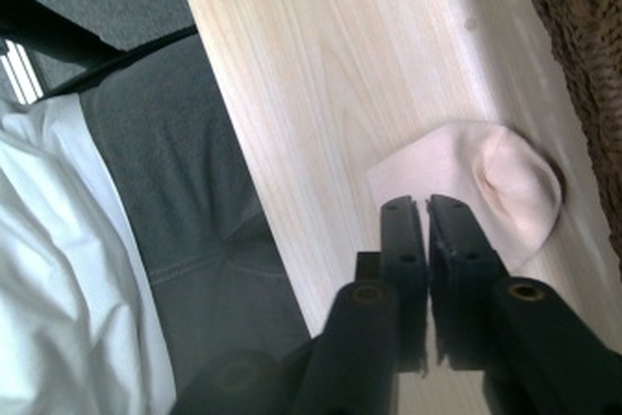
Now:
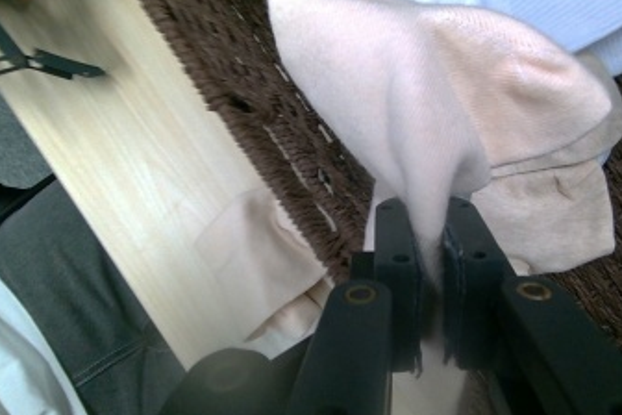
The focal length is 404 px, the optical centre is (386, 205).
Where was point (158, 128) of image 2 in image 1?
[347, 4]
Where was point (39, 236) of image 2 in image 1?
[145, 106]
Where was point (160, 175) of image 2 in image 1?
[334, 67]
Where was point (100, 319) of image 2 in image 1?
[189, 219]
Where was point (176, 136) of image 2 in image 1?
[370, 21]
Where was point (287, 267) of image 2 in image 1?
hidden
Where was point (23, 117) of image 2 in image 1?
out of view
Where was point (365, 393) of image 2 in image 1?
on the gripper
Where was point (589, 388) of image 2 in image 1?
on the gripper
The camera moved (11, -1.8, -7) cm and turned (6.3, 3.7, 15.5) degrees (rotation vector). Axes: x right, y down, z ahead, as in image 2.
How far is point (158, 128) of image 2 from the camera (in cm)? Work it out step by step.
In image 1: (347, 4)
Lens distortion: small
Corrected for the turn = (347, 4) rotated by (-6.3, -3.7, -15.5) degrees = (278, 74)
Shift in x = 278 − 158 = 120 px
Pixels from centre = 278 − 386 = -108 px
Depth = (focal length × move right − pixels from centre × move ahead) / shift = (404 × 11 − (-108) × (-7)) / 120 = (4444 − 756) / 120 = 3688 / 120 = 30.7 cm
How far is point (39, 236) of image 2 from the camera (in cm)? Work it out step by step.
In image 1: (145, 106)
Lens distortion: small
Corrected for the turn = (145, 106) rotated by (-6.3, -3.7, -15.5) degrees = (99, 221)
Shift in x = 99 − 39 = 60 px
Pixels from centre = 99 − 386 = -287 px
Depth = (focal length × move right − pixels from centre × move ahead) / shift = (404 × 11 − (-287) × (-7)) / 60 = (4444 − 2009) / 60 = 2435 / 60 = 40.6 cm
